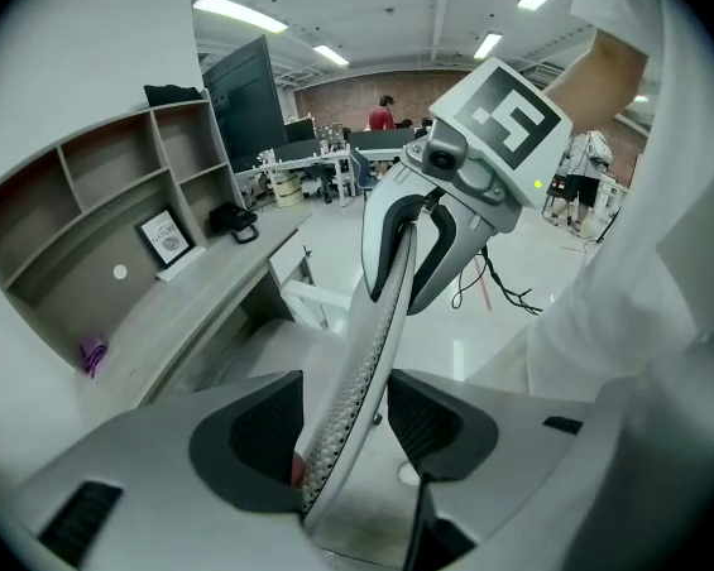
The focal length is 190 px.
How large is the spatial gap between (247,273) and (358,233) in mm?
1716

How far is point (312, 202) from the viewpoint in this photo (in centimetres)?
308.1

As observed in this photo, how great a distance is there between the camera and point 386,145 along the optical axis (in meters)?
1.981

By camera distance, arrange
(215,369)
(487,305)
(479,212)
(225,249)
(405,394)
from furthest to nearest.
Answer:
(487,305) → (215,369) → (225,249) → (479,212) → (405,394)

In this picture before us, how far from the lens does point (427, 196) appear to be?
12.8 cm

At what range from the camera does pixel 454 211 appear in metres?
0.123

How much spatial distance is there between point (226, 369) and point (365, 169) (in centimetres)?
225.2

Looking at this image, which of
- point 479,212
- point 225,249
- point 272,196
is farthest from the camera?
point 272,196

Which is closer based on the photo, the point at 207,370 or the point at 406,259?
the point at 406,259

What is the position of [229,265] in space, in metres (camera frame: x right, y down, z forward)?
(-0.392, -0.057, 0.517)

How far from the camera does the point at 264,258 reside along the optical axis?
544 mm

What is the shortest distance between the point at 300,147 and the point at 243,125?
1.712m

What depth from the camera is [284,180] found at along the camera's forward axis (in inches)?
110.49

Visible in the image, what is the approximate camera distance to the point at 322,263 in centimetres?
171.1

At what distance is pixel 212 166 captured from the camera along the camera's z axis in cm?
62.9

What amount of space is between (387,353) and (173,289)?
689mm

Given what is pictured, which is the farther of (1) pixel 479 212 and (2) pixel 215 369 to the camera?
(2) pixel 215 369

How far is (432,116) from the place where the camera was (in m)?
0.091

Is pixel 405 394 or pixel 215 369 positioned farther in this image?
pixel 215 369

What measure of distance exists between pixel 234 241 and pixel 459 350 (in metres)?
1.201

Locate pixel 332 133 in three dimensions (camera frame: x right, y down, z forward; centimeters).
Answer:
(-32.6, -213.9, 221.2)

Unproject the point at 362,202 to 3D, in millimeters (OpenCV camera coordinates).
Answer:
(82, -1278, 2783)

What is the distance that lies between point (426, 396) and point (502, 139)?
14.2cm
